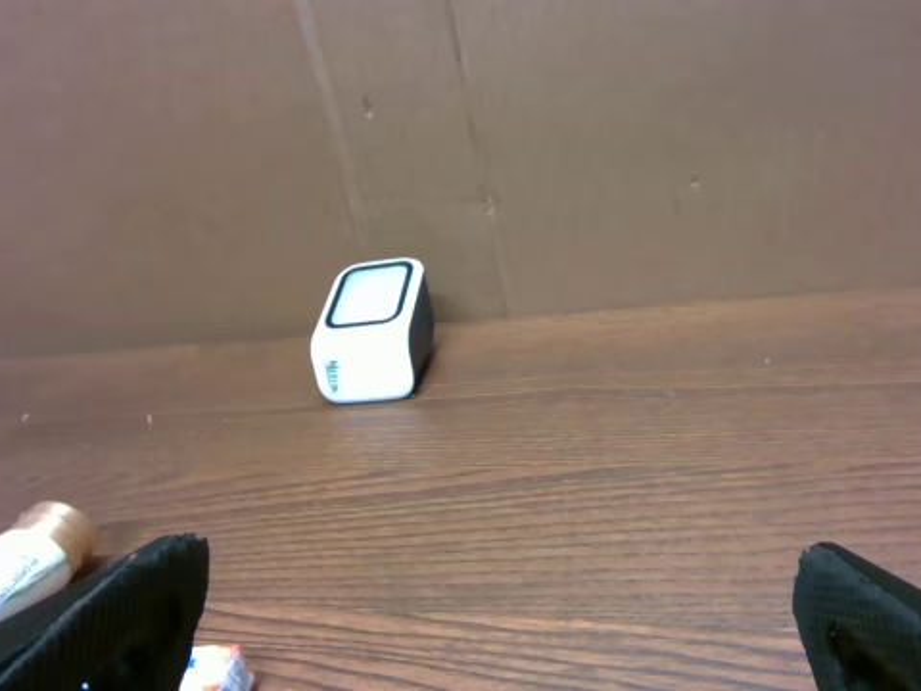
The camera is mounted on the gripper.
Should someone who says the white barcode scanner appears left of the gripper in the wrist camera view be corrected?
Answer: No
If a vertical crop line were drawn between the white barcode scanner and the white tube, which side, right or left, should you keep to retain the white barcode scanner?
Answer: Right
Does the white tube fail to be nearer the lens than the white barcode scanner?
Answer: No
